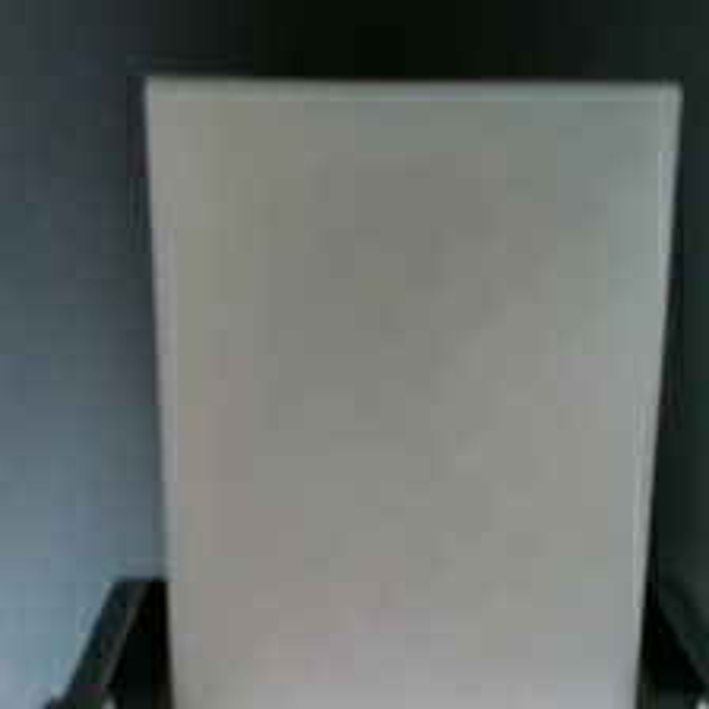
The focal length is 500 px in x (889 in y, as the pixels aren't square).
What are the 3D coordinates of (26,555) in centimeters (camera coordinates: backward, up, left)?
(-9.6, -2.2, 6.4)

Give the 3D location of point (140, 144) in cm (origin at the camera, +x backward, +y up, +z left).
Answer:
(-8.7, 2.0, 3.8)

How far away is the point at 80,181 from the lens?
0.088 metres

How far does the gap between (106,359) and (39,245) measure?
16 mm

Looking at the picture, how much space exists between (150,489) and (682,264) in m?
0.099

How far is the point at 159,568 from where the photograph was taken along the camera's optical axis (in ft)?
0.309

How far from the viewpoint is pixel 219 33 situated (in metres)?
0.085

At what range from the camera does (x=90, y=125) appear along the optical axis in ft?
0.286

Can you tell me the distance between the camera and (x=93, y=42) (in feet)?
0.281

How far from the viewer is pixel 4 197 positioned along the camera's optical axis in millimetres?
89

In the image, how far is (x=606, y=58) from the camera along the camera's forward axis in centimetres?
8.4

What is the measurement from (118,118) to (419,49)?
52 millimetres

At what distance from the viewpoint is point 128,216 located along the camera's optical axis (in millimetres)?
89

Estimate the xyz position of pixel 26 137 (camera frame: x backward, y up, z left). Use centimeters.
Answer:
(-8.8, 2.1, 5.8)

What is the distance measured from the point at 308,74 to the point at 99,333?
4.6 cm

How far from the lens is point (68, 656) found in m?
0.099

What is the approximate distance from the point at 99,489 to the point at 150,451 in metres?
0.011

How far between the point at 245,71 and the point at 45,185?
0.037 meters
